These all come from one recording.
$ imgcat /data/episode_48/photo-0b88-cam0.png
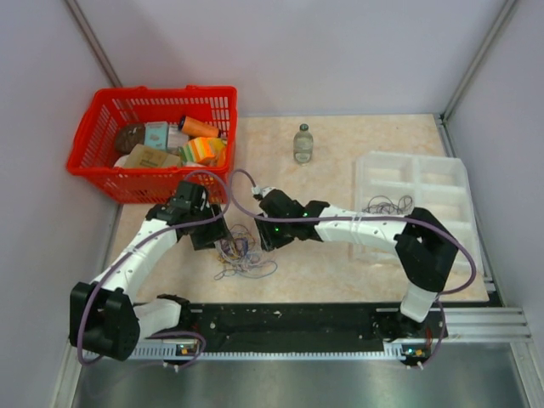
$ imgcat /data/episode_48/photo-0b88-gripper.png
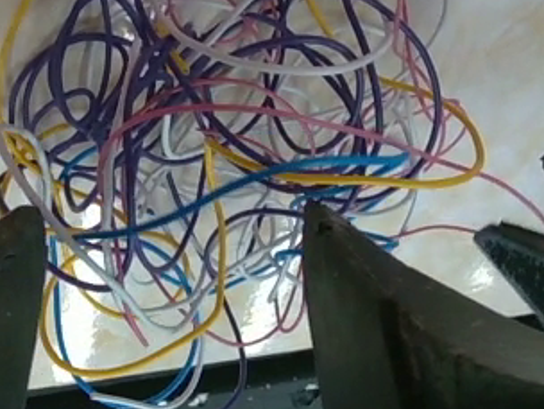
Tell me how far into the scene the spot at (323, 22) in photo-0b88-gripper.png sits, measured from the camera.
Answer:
Around 23.0 cm
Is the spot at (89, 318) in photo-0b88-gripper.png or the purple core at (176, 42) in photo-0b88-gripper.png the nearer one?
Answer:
The purple core at (176, 42) in photo-0b88-gripper.png
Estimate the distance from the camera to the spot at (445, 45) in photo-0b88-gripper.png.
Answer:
Around 26.6 cm
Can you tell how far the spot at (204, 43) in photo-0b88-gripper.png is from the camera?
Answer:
Around 20.3 cm
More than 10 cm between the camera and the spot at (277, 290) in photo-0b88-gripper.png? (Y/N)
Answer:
Y
